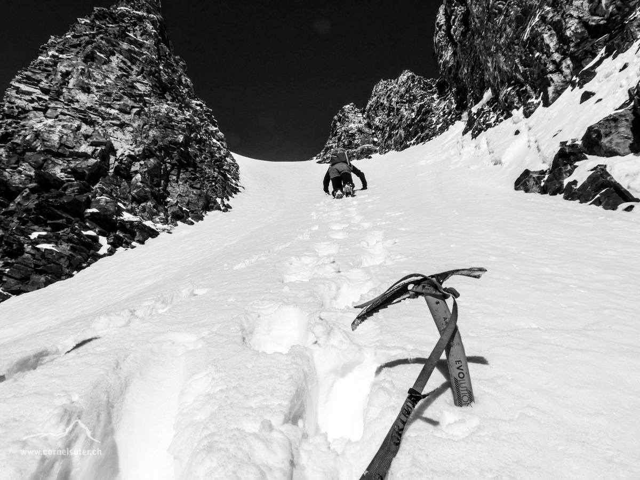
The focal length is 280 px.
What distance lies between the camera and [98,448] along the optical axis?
64.3 inches

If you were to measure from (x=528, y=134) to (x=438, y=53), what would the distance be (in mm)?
36397

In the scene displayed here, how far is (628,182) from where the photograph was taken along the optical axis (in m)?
5.71

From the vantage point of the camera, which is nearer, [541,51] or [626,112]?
[626,112]

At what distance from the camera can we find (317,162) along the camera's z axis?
145 ft

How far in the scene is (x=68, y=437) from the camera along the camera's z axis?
154 centimetres

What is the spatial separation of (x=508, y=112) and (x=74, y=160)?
22.0m

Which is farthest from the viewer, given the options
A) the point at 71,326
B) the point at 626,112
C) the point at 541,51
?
the point at 541,51

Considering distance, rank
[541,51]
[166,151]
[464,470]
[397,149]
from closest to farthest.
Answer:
[464,470]
[541,51]
[166,151]
[397,149]

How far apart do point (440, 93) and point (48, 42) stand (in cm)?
4781

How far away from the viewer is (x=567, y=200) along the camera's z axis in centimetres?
677

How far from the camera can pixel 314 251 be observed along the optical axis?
5336 millimetres

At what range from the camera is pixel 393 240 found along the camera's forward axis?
18.0ft

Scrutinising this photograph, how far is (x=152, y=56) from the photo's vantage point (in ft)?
74.5

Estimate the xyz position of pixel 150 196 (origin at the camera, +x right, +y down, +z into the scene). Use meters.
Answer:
(-8.95, -2.32, 14.75)

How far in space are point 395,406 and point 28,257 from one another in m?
14.1

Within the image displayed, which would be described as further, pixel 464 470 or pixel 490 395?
pixel 490 395

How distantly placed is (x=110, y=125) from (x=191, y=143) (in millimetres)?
5048

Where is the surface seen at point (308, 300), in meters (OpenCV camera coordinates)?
(-0.13, 0.68, 3.17)

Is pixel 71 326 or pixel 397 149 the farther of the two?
pixel 397 149

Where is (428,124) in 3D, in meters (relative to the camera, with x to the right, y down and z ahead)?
(15.77, -16.85, 40.69)

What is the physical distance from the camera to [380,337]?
2.40 metres

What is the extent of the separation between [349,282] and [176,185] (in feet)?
53.9
